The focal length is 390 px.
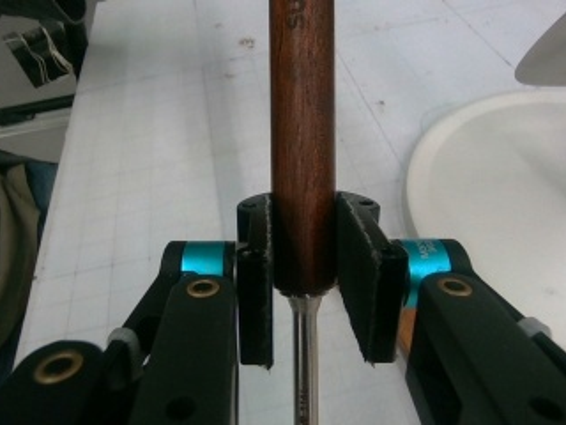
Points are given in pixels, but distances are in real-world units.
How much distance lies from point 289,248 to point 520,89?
11.42 inches

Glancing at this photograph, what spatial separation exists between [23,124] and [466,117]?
1.603 metres

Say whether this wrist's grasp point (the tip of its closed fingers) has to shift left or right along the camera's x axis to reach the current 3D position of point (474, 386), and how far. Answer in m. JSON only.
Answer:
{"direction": "right", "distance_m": 0.021}

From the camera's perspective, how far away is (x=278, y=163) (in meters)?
0.103

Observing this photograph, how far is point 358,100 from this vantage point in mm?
311

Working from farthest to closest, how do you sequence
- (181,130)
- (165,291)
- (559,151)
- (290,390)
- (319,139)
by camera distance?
(181,130)
(559,151)
(290,390)
(319,139)
(165,291)

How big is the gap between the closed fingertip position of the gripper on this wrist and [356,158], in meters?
0.173

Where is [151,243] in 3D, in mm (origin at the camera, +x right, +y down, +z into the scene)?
(-85, 20, 243)

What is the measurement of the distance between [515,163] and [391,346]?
214mm

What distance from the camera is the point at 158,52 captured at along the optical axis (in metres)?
0.384

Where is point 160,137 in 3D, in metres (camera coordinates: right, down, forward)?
(-0.099, -0.060, 0.304)

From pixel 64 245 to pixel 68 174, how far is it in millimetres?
68

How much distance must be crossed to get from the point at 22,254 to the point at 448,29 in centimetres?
42.0

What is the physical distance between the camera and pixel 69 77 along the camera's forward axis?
1568mm

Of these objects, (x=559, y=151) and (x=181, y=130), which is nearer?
(x=559, y=151)

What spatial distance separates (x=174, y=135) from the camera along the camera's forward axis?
0.304 meters

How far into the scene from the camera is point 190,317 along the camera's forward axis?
0.197ft

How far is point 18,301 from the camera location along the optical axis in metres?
0.273

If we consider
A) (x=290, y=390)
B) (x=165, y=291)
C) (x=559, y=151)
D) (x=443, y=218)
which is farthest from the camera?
(x=559, y=151)

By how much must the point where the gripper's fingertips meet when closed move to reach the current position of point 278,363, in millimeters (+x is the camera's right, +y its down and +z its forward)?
(-6, 70, 80)

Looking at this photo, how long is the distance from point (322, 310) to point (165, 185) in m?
0.143

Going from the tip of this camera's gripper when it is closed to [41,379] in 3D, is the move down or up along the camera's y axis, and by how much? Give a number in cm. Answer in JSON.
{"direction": "down", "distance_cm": 1.6}

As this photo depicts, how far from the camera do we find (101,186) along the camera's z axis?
277 mm

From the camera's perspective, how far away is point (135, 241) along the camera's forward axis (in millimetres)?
244

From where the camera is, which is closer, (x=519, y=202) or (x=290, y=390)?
(x=290, y=390)

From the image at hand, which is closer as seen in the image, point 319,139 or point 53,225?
point 319,139

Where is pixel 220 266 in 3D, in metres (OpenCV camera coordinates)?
(-0.013, 0.011, 0.077)
